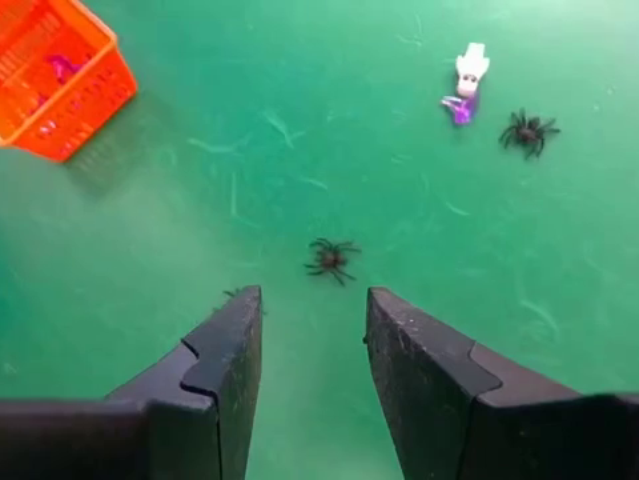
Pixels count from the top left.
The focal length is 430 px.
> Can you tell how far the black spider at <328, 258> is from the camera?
The depth is 274 millimeters.
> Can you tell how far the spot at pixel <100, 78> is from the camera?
The depth is 303 millimeters.
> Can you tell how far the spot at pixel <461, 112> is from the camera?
The depth is 286 millimeters.
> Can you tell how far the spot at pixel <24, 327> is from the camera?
The depth is 296 millimeters.
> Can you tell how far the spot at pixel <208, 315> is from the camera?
The depth is 276 millimeters.
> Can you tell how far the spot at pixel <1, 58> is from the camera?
The depth is 361 millimeters.
